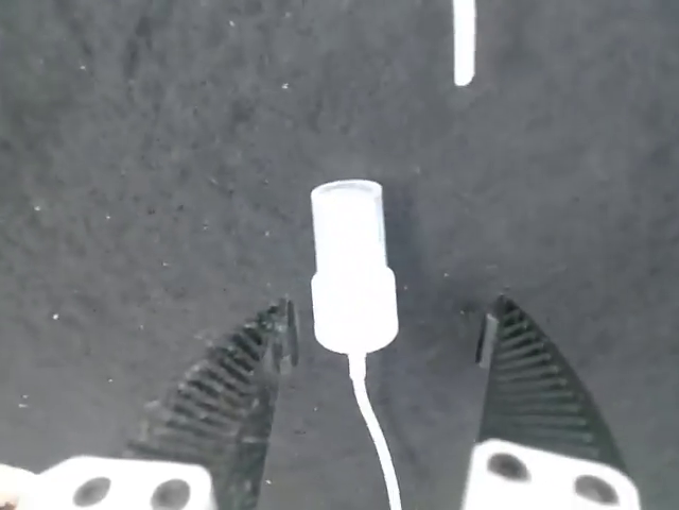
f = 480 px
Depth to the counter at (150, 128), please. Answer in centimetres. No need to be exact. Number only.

13

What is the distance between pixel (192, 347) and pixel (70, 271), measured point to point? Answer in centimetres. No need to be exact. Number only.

4

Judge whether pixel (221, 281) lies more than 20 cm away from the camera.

no

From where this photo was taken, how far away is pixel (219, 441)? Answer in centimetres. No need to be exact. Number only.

9

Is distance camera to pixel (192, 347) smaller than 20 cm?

yes

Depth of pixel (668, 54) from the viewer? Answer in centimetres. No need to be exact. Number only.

11

